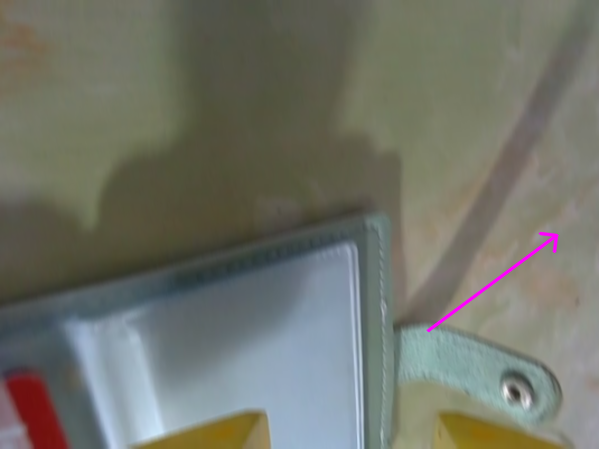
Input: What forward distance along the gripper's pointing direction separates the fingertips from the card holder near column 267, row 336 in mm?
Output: 11
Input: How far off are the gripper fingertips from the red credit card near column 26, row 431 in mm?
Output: 59
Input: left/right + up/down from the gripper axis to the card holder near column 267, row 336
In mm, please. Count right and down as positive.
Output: -19, -10
